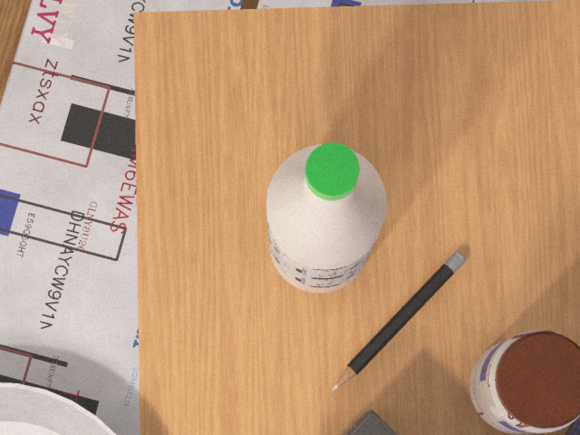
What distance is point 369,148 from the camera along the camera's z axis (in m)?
1.114

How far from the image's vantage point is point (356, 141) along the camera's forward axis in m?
1.115

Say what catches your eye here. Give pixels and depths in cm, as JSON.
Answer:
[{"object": "bottle", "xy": [323, 217], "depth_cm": 86.8}, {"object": "jar", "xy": [528, 383], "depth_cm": 95.6}]

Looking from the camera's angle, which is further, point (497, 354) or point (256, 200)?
point (256, 200)

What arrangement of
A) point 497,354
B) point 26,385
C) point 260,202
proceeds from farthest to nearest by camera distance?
point 260,202 → point 26,385 → point 497,354

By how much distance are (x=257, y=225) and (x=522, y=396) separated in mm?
257

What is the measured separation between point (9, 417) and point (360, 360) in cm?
26.2

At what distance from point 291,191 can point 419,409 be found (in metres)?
0.273

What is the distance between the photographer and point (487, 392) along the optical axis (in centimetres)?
99.3

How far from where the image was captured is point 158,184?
1.109 m

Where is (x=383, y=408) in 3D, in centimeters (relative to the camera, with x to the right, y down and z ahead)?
(7.0, 14.2, 108.4)

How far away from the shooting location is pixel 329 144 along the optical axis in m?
0.808

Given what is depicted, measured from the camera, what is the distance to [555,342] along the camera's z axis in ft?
3.151

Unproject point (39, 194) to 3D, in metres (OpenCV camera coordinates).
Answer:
(-0.191, -0.018, 1.108)

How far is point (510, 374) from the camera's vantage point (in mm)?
957

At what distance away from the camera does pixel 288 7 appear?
3.712 feet

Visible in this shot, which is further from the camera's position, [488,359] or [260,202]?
[260,202]
